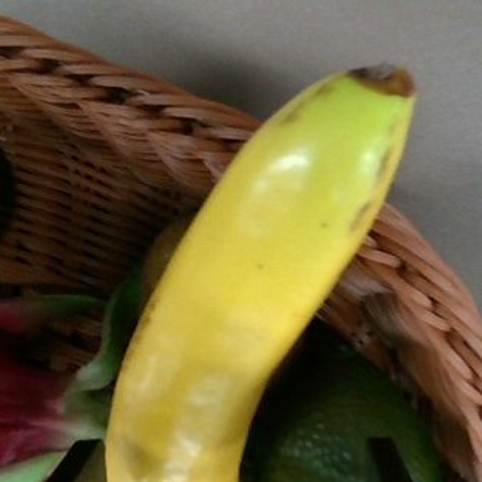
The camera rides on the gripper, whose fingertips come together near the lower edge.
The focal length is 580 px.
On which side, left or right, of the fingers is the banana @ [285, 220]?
Right.
